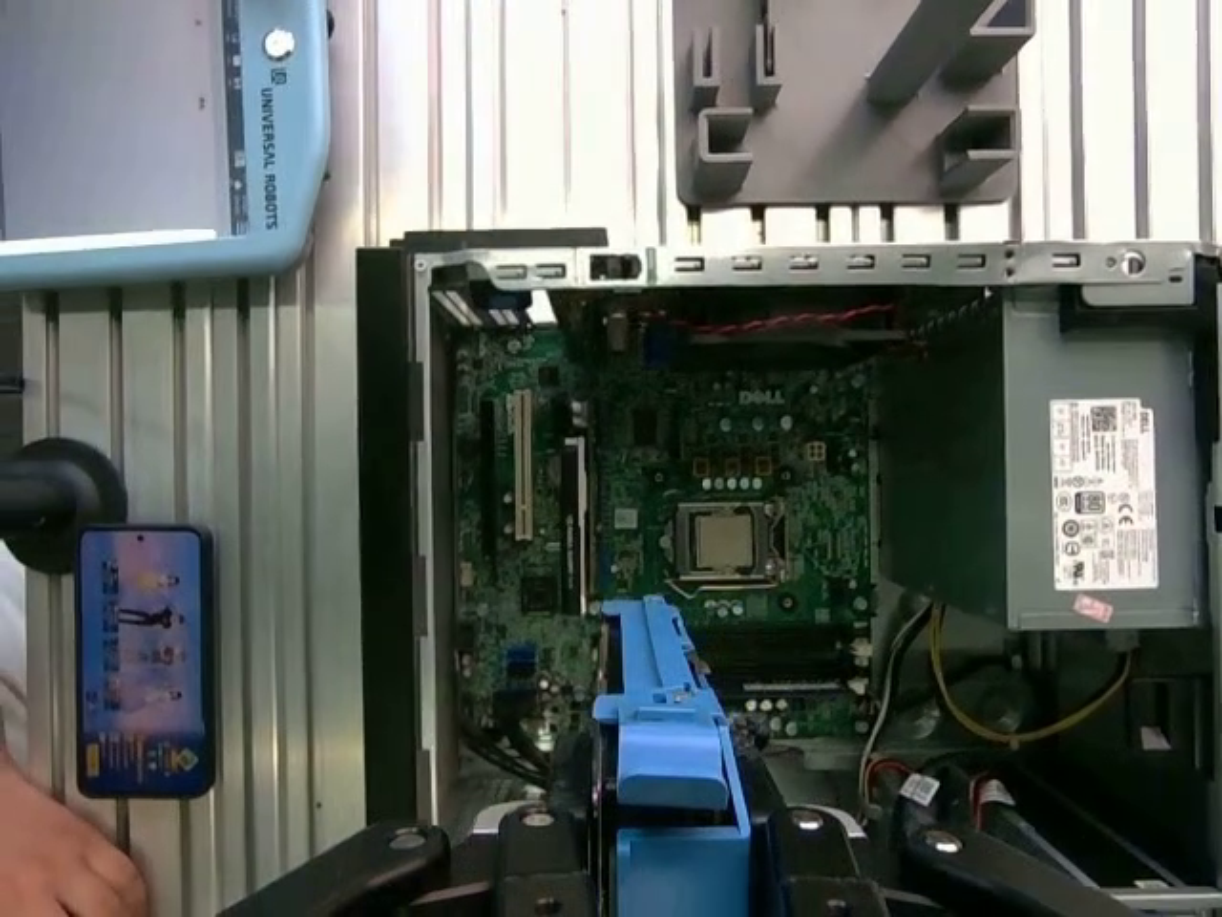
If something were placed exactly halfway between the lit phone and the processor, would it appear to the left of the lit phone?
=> no
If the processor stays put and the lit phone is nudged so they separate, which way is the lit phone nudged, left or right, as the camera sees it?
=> left
